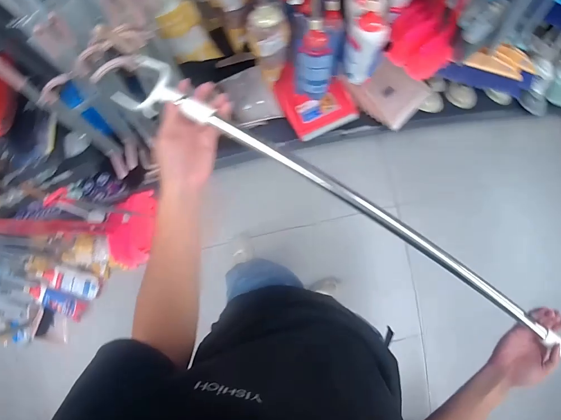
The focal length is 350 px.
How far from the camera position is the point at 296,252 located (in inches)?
64.22

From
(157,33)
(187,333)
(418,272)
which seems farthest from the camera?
(418,272)

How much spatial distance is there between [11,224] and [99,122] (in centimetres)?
92.6

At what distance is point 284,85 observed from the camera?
1.26m

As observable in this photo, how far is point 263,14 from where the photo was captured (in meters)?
0.81

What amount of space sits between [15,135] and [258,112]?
1.03 metres

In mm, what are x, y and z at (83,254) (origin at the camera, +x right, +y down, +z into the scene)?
(-1009, 203, 1559)

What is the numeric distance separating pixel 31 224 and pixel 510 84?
238.5cm

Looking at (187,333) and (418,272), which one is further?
(418,272)

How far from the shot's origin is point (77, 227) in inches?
59.77

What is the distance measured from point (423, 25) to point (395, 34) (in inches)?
4.06

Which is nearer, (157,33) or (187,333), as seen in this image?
(187,333)

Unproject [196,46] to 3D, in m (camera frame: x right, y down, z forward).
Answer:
(-0.247, -0.495, 0.931)

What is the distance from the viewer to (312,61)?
1.04 metres

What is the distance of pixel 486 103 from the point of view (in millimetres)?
1489

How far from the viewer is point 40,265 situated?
1.47 meters

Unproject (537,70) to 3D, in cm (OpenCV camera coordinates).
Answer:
(107.7, -63.9, 109.0)

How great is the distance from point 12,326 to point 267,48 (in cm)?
200.7

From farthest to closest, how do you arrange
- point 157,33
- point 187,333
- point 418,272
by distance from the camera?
1. point 418,272
2. point 157,33
3. point 187,333

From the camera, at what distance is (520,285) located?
118.5 centimetres

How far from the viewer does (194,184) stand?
456mm

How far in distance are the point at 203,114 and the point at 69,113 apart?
0.84 m
